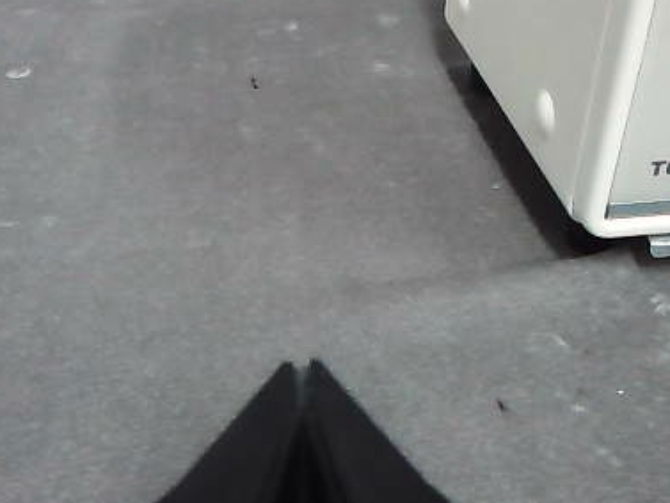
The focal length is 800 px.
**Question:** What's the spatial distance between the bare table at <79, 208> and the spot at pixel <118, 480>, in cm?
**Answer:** 15.2 cm

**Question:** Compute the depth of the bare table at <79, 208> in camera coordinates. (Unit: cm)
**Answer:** 36.3 cm

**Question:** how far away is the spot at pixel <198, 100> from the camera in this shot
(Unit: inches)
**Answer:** 17.6 in

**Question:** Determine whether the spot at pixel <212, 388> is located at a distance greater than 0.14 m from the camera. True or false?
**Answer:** true

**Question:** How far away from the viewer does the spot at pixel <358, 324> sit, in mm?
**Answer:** 306 mm

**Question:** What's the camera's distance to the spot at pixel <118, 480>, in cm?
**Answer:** 25.1 cm

